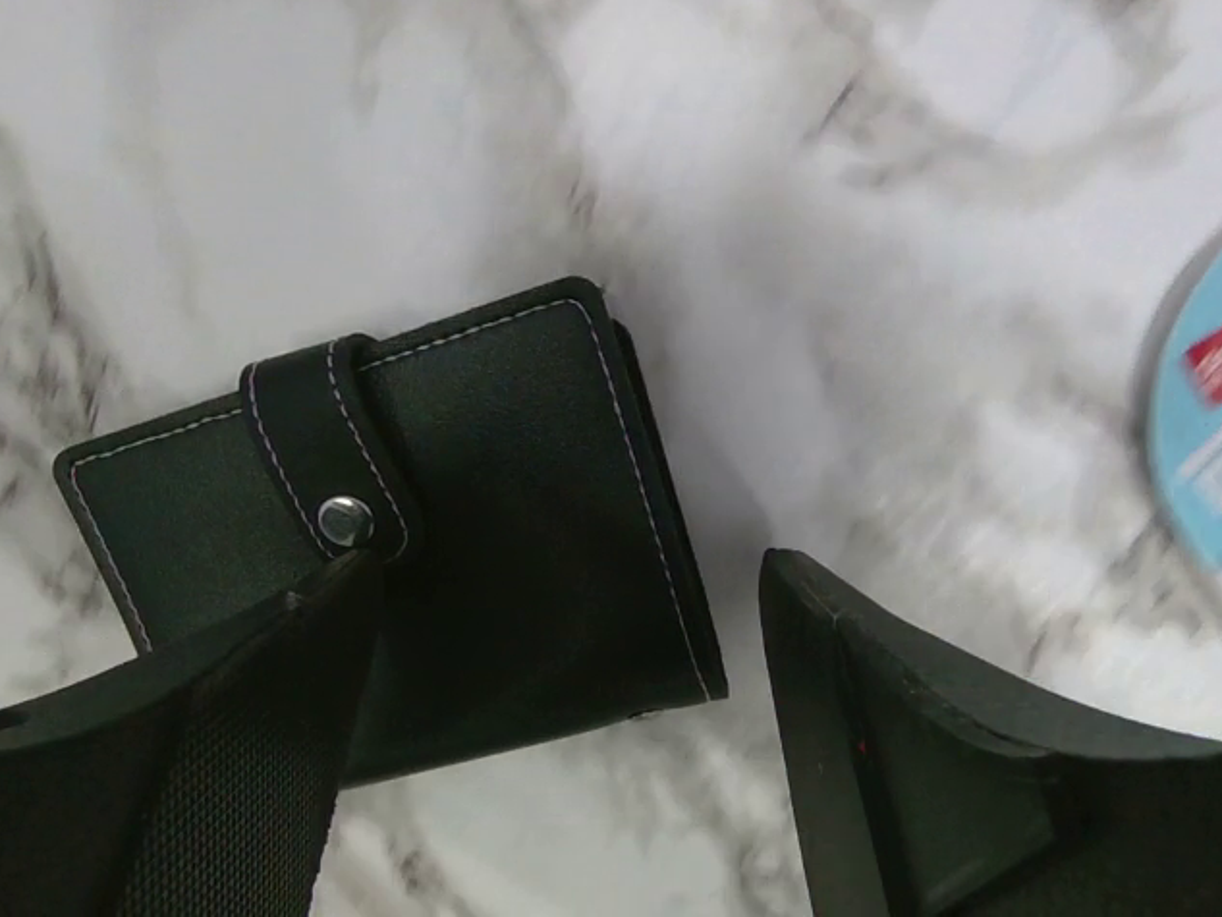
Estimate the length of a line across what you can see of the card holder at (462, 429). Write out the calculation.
Actual size ~ 7.7 cm
Opposite edges: (330, 343), (439, 763)
Size in pixels = sqrt((439 - 330)**2 + (763 - 343)**2) = 434 px
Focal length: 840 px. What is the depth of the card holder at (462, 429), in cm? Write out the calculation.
Distance from the camera = focal length * actual size / size in pixels = 840 * 7.7 / 434 = 14.9 cm
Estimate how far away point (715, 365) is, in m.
0.147
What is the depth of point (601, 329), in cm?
13.6
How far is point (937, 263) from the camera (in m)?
0.141
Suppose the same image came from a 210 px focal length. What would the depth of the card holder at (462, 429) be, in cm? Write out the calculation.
Distance from the camera = focal length * actual size / size in pixels = 210 * 7.7 / 434 = 3.7 cm
